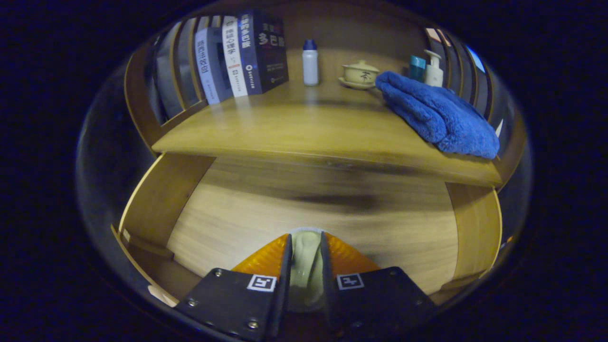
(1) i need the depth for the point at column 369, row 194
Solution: 22.0 centimeters.
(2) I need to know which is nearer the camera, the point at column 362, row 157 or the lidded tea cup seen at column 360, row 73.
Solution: The point at column 362, row 157, I think.
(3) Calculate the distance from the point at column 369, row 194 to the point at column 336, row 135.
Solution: Somewhere around 13.1 centimeters.
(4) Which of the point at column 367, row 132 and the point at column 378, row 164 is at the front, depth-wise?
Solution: The point at column 378, row 164 is the nearer one.
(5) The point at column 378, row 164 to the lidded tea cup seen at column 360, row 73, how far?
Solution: ~24.2 centimeters
